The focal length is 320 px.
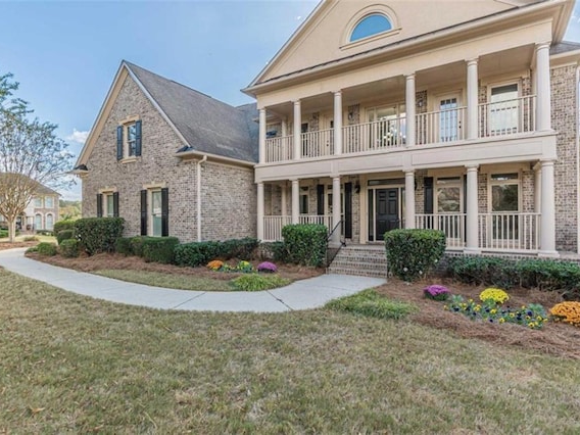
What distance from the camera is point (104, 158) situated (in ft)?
47.4

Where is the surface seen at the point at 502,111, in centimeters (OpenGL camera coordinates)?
(648, 322, -964)

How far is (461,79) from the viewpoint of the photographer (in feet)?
33.4

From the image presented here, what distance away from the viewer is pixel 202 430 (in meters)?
2.48

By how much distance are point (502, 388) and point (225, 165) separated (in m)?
11.1

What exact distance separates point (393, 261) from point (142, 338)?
6.44 meters

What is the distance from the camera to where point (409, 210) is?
378 inches

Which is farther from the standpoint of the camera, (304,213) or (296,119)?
(304,213)

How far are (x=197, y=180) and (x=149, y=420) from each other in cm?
960

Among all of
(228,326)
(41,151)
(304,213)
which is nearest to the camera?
(228,326)

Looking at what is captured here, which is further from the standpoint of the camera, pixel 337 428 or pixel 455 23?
pixel 455 23

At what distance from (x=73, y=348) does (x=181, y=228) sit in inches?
311

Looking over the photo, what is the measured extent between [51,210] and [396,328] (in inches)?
2038

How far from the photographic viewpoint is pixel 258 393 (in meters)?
2.98

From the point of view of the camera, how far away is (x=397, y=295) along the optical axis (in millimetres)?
6774

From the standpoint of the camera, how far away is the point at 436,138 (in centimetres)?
980

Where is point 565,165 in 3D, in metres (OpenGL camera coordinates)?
(7.80, 1.46, -8.98)

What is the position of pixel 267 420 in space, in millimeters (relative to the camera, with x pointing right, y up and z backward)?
(-191, -1674, -2605)

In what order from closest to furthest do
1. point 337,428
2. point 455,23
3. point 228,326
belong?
point 337,428 → point 228,326 → point 455,23

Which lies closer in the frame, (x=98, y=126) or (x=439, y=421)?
(x=439, y=421)

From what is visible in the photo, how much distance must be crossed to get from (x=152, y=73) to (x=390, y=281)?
44.8 ft

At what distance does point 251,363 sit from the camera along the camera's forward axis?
11.8 ft

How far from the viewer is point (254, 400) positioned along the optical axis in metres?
2.87
